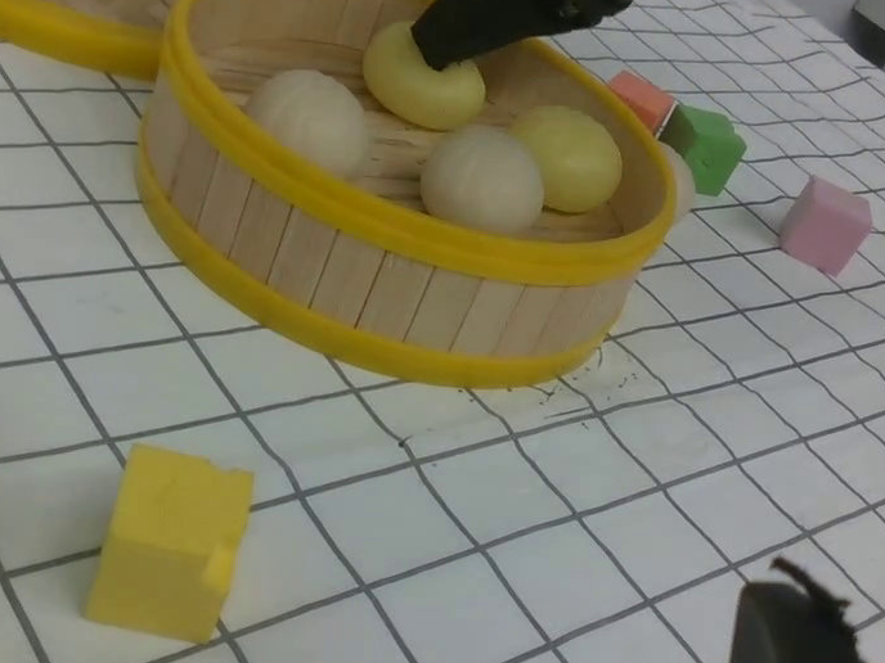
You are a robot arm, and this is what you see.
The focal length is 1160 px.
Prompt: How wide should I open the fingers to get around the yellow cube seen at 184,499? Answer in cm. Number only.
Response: 3.3

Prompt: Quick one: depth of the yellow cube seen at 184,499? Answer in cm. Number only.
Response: 30.5

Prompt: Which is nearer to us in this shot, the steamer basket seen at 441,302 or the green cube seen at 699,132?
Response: steamer basket

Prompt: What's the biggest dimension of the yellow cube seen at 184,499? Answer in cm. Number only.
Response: 4.7

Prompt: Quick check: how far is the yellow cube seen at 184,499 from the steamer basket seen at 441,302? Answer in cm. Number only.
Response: 13.8

